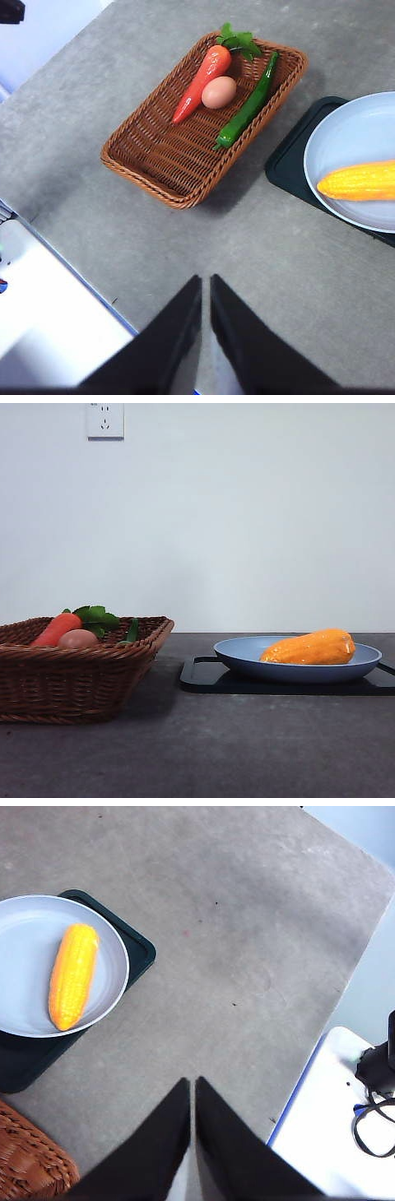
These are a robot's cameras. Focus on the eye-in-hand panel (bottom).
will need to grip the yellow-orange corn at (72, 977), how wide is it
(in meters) Around 0.049 meters across.
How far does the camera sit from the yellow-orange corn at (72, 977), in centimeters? Depth: 47.0 centimeters.
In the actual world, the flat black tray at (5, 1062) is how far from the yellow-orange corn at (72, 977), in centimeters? Approximately 11.9 centimeters.
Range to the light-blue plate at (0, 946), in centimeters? The depth is 50.5 centimeters.
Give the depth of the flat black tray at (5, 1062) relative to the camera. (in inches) I'd say 17.2 inches.
